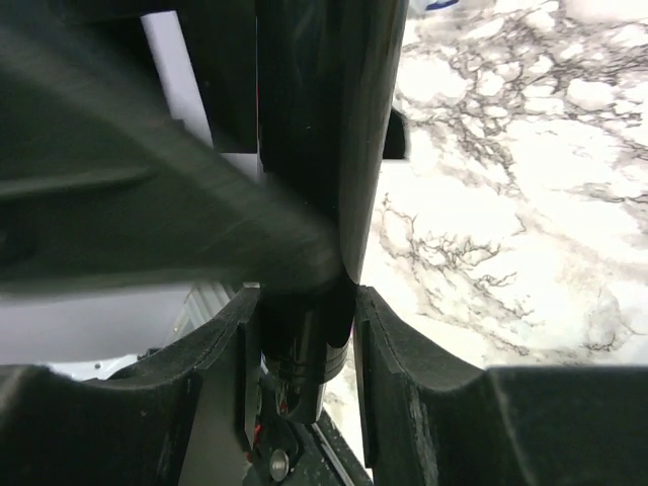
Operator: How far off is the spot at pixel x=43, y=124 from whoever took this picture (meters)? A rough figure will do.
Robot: 0.08 meters.
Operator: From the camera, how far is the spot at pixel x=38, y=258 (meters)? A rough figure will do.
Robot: 0.09 meters.
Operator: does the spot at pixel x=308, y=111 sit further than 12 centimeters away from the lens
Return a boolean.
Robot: False
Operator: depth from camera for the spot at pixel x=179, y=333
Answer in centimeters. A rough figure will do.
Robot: 70 centimeters.
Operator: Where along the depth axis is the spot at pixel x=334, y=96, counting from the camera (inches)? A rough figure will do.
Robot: 3 inches.
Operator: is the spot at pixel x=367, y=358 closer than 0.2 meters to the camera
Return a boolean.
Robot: True
